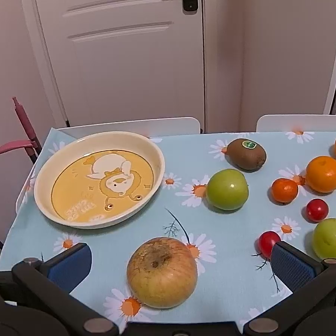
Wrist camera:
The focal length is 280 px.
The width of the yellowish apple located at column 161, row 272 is 0.070m.
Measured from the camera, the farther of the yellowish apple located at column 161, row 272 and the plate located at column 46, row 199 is the plate.
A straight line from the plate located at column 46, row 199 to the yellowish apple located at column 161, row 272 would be 0.234m long.
